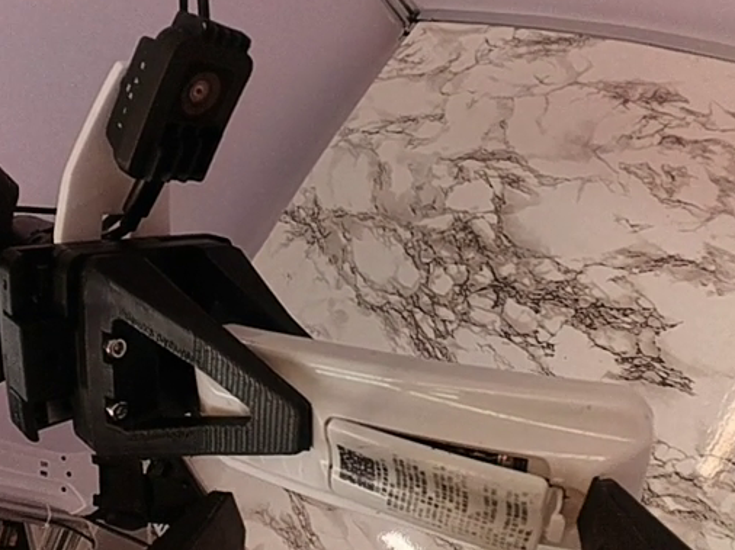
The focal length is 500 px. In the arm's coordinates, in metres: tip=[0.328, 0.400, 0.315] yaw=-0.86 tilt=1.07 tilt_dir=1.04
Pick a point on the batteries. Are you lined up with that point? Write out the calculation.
Batteries: pixel (472, 456)
Where the gripper would land, going straight down: (449, 515)
Offset right in the picture ~ 0.008 m
Offset up in the picture ~ 0.013 m
Picture right, in the arm's axes = (cos(yaw), sin(yaw)) = (cos(-0.86), sin(-0.86)) = (0.652, -0.758)
Picture up, in the arm's axes = (-sin(yaw), cos(yaw)) = (0.758, 0.652)
Move = offset right * picture right + offset up * picture up = 0.008 * (0.652, -0.758) + 0.013 * (0.758, 0.652) = (0.015, 0.002) m
Goal = tip + move = (0.328, 0.400) + (0.015, 0.002) = (0.343, 0.402) m
Length of the move = sqrt(0.015**2 + 0.002**2) = 0.015 m
Lined up (within 0.02 m)? 0.015 < 0.02, so yes
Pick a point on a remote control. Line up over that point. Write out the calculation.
Remote control: pixel (472, 391)
Where the gripper would land, going straight down: (449, 515)
Offset right in the picture ~ 0.010 m
Offset up in the picture ~ 0.028 m
Picture right, in the arm's axes = (cos(yaw), sin(yaw)) = (cos(-0.86), sin(-0.86)) = (0.652, -0.758)
Picture up, in the arm's axes = (-sin(yaw), cos(yaw)) = (0.758, 0.652)
Move = offset right * picture right + offset up * picture up = 0.010 * (0.652, -0.758) + 0.028 * (0.758, 0.652) = (0.028, 0.011) m
Goal = tip + move = (0.328, 0.400) + (0.028, 0.011) = (0.356, 0.411) m
Length of the move = sqrt(0.028**2 + 0.011**2) = 0.030 m
Lined up before moving (within 0.02 m)? 0.030 >= 0.02, so no
